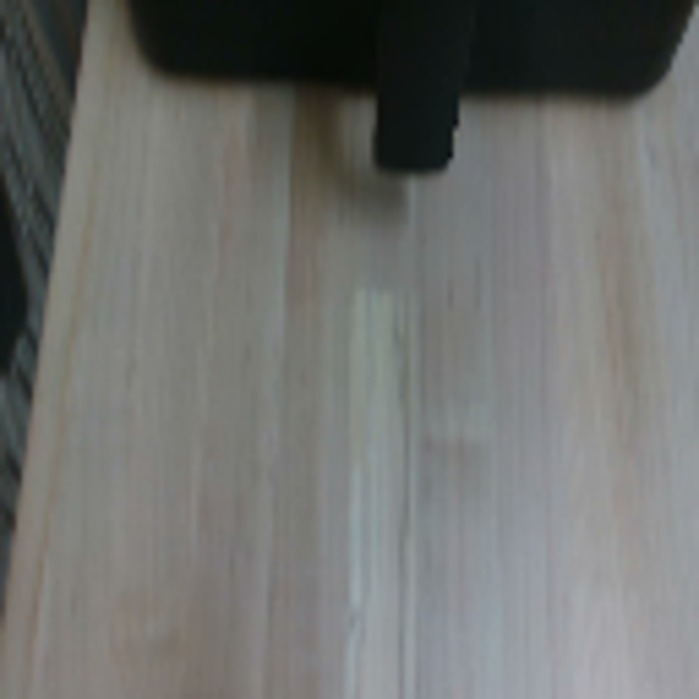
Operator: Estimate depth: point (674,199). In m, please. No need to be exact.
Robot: 0.35 m
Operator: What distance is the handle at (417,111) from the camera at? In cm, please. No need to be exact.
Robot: 28 cm
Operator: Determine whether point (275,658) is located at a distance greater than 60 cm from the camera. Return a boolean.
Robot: false
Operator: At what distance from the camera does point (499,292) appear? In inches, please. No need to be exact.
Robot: 13 in
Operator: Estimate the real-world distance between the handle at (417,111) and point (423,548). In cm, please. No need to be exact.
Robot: 14 cm
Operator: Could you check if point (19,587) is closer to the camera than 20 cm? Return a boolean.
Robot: false
